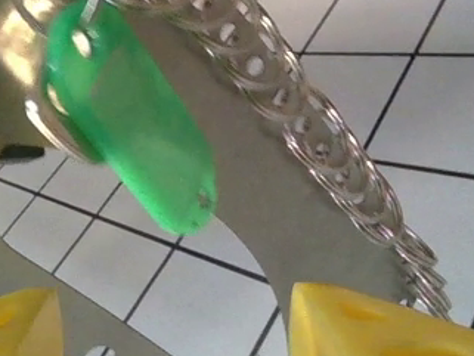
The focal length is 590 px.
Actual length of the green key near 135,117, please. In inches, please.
1.9 inches.
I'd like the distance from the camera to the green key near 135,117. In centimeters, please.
10.5 centimeters.
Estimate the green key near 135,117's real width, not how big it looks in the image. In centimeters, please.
1.8 centimeters.
